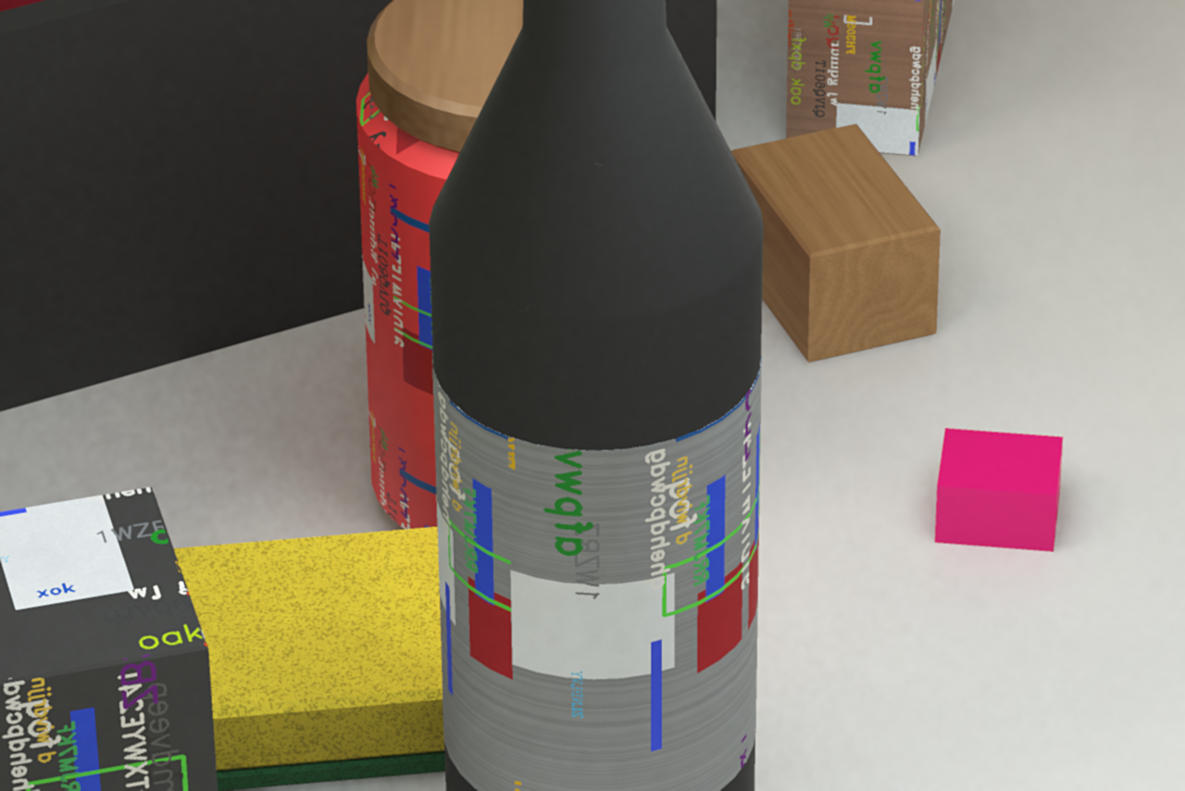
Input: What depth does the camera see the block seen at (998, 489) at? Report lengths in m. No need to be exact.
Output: 1.4 metres
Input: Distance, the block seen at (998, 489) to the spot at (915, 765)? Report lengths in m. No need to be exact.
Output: 0.1 metres
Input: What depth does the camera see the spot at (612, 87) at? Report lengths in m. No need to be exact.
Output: 1.1 metres
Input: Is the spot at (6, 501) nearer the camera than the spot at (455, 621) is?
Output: no
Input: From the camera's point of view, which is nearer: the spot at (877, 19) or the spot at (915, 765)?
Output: the spot at (915, 765)
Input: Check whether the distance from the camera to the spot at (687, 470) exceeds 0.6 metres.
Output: yes
